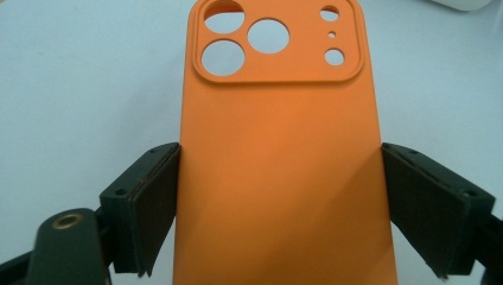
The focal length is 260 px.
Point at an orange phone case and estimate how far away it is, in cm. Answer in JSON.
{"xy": [284, 216], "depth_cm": 8.0}
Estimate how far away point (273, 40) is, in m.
0.219
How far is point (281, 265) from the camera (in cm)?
7.6
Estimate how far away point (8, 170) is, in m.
0.173
